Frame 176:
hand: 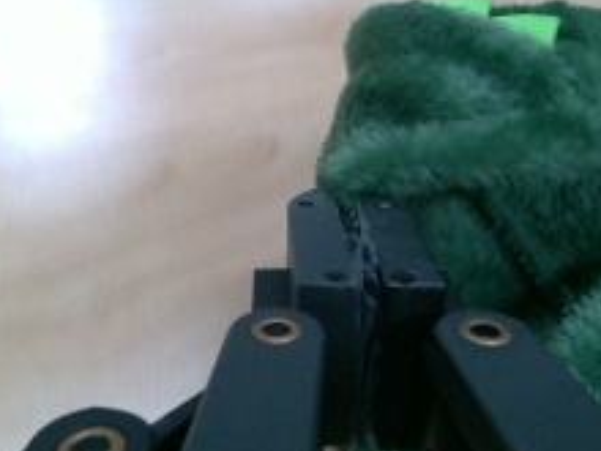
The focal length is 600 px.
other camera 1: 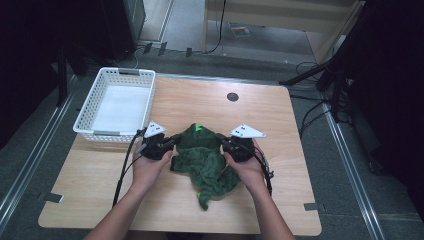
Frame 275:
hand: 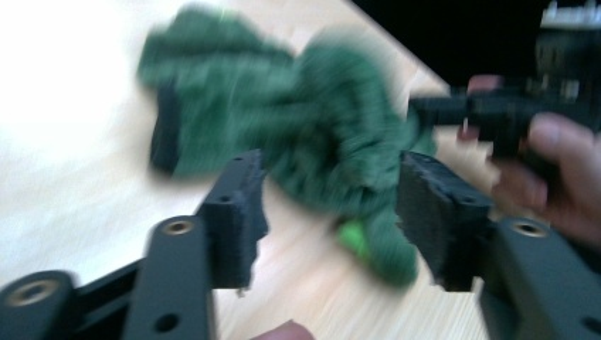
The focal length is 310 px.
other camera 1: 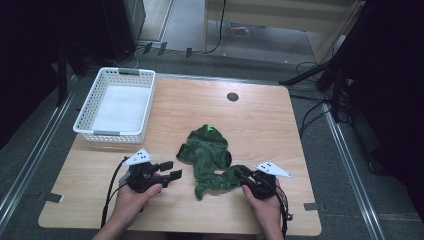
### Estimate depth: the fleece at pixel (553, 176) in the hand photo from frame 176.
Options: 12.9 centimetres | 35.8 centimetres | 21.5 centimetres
12.9 centimetres

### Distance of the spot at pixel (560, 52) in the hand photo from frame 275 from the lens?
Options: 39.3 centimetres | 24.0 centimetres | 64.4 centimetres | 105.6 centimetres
24.0 centimetres

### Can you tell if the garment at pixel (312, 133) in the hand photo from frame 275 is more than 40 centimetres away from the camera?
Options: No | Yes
No

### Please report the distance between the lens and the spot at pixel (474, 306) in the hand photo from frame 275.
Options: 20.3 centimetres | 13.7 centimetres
20.3 centimetres

